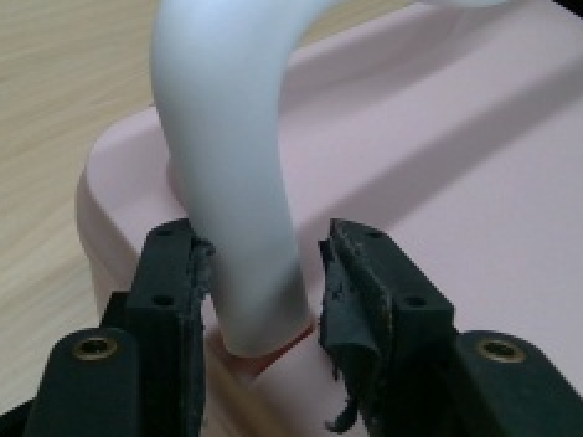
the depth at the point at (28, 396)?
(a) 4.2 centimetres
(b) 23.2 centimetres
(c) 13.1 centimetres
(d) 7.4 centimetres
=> (b)
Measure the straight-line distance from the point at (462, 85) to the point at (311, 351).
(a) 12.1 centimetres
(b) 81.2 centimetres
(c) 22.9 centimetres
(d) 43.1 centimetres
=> (a)
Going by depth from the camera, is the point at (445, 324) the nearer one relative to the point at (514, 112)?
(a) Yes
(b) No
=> (a)
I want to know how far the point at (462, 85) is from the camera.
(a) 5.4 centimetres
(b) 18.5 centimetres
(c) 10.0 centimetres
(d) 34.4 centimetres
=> (b)
